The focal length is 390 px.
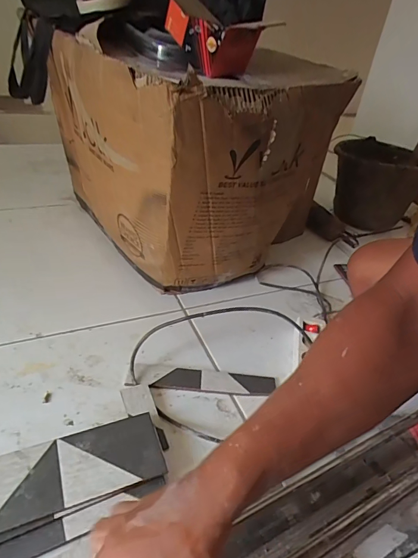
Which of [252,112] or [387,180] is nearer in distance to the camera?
[252,112]

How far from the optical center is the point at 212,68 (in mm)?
581

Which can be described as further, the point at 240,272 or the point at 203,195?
the point at 240,272

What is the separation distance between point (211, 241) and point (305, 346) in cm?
25.5

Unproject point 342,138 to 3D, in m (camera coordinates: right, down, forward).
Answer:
(0.401, -0.423, 1.169)

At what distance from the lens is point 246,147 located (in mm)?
582

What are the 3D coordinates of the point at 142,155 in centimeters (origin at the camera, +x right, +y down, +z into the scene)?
(-10.1, -18.8, 59.5)

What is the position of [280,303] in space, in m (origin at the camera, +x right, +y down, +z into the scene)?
(0.157, 0.054, 0.852)

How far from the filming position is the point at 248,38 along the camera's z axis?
57.7cm

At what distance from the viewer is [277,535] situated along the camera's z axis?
0.46 m

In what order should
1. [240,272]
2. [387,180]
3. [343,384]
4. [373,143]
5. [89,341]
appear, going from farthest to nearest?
[373,143] → [387,180] → [240,272] → [89,341] → [343,384]

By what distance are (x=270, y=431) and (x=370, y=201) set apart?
963 mm

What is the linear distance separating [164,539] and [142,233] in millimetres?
540

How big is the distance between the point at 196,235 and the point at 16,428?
408 millimetres

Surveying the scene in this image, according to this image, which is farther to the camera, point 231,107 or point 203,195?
point 203,195

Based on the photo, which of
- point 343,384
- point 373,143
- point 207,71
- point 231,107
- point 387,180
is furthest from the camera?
point 373,143

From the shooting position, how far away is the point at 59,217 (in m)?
1.04

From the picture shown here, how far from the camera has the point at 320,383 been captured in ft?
1.01

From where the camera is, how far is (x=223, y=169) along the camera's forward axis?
596 millimetres

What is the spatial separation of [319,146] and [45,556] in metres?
0.73

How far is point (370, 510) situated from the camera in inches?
17.17

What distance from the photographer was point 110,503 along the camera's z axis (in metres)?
0.47

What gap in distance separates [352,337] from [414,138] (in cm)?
134.7
